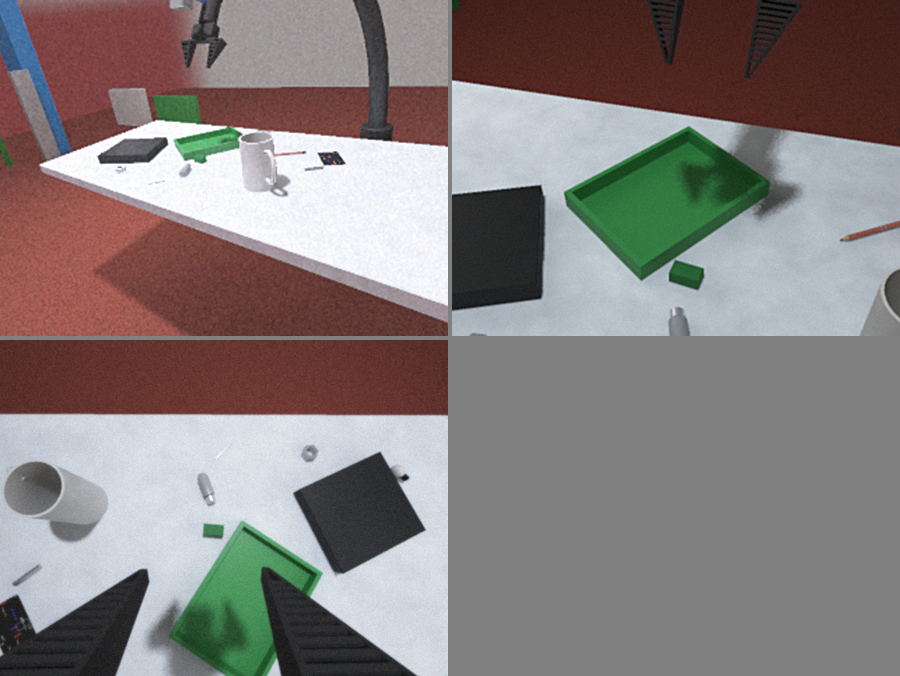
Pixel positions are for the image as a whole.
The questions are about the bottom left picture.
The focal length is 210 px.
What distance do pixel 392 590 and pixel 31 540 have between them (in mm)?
628

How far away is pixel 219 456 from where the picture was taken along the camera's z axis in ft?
1.307

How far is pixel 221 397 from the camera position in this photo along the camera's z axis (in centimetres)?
110.1

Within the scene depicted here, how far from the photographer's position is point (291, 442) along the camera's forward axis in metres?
0.412

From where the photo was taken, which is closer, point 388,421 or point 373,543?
point 373,543

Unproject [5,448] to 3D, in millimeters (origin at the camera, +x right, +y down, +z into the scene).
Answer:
(-388, -106, 381)

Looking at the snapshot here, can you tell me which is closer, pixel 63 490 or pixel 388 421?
pixel 63 490

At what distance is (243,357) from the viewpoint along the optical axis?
1.143 meters

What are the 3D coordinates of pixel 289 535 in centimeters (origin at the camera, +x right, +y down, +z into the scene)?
(11.7, 4.8, 38.6)

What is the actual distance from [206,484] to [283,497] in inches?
5.58

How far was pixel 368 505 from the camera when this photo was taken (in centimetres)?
37.2

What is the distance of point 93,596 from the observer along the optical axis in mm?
353

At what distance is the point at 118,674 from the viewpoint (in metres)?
0.338

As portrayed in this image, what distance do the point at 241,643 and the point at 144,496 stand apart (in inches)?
11.66

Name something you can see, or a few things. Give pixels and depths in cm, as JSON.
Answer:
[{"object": "block", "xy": [213, 529], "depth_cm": 36.2}, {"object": "nut", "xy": [313, 451], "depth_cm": 40.5}, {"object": "plug", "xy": [206, 488], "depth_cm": 36.9}, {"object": "tray", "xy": [239, 606], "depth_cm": 36.0}, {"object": "mug", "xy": [44, 490], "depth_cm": 32.0}, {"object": "box", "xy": [358, 513], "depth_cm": 36.9}]

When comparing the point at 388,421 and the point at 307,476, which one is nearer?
the point at 307,476

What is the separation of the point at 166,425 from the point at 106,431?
110 millimetres

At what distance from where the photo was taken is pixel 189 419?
1.339 feet
